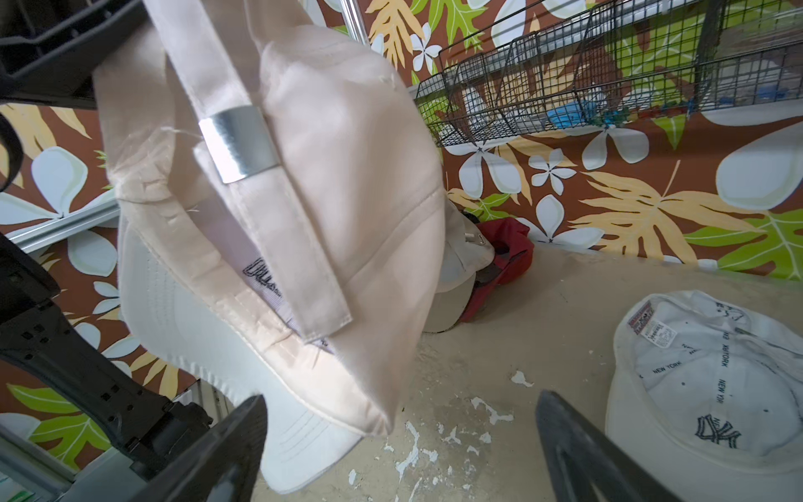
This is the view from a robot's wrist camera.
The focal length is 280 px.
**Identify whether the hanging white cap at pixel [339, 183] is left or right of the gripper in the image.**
left

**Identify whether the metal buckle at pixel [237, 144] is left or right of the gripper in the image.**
left

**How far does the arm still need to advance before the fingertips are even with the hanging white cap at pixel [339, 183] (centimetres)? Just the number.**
5.4

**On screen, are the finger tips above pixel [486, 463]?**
yes

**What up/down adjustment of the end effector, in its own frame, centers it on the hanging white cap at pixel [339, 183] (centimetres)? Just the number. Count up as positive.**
5.9

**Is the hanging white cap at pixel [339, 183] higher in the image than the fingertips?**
yes

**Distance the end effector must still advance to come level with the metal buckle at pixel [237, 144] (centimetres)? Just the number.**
4.8

